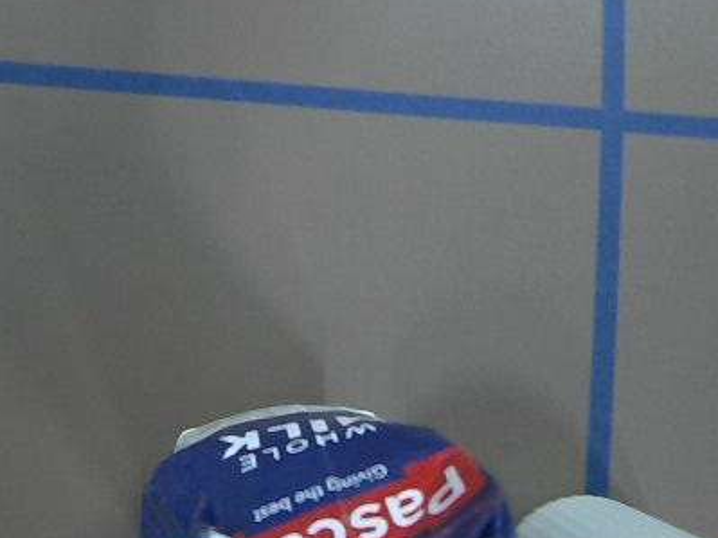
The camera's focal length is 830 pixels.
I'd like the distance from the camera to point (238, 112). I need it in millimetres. I'd say 350 millimetres.
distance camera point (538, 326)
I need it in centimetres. Roughly 35.9 centimetres.
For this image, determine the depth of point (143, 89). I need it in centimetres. 34.6 centimetres, roughly.
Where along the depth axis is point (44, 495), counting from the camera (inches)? Close to 13.2 inches.
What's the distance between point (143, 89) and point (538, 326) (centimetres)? roughly 19.4 centimetres
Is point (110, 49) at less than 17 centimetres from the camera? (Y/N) N
